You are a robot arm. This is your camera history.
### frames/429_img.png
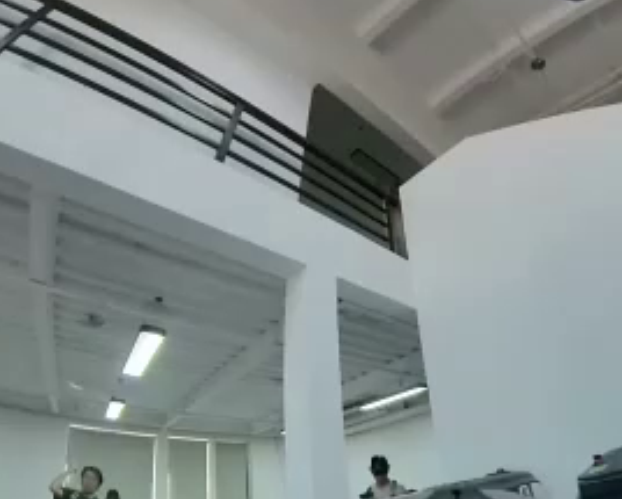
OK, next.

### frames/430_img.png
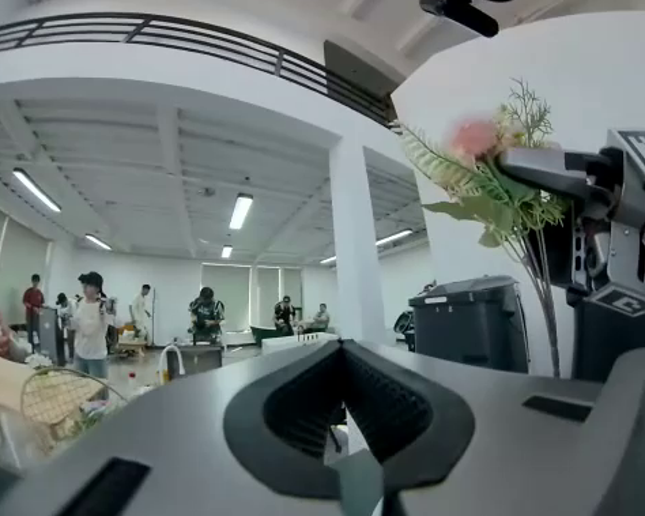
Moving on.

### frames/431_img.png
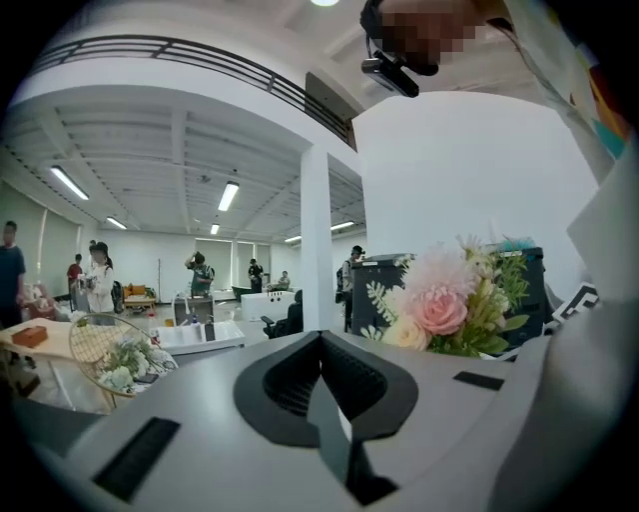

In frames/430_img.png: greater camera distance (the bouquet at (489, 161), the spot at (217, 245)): spot at (217, 245)
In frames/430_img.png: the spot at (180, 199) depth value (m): 2.63
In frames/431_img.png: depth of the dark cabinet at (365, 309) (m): 1.17
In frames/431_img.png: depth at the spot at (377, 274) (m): 1.11
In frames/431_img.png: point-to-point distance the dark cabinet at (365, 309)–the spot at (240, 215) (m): 4.28
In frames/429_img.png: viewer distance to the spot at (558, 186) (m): 2.00
